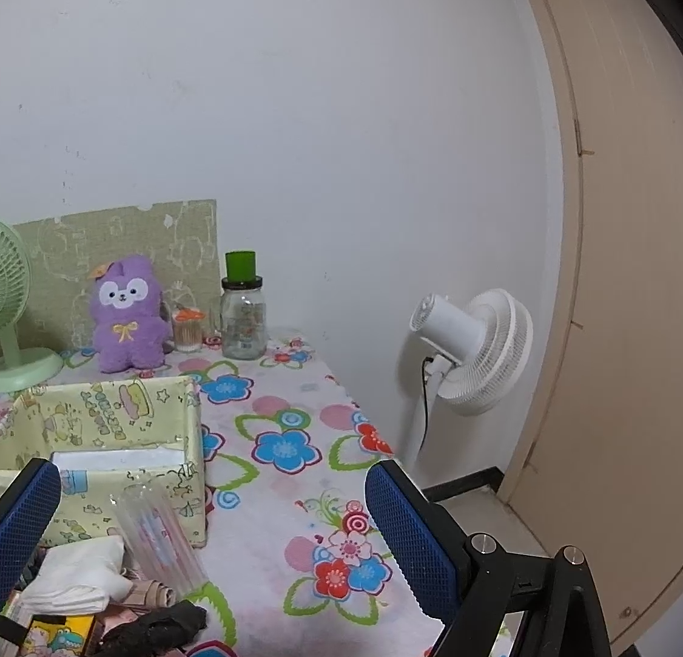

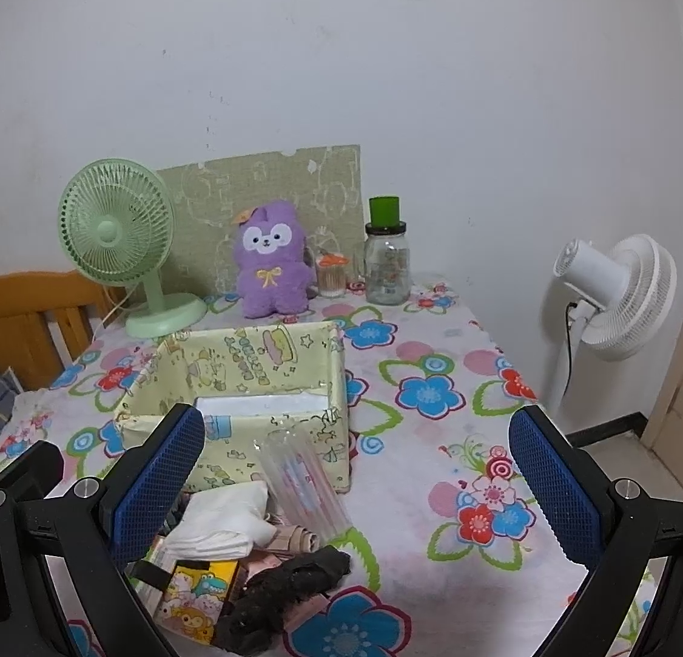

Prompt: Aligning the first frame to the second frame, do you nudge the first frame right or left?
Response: Right.

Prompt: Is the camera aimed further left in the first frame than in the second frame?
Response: No.

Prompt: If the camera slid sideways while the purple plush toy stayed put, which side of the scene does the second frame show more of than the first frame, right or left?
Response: Left.

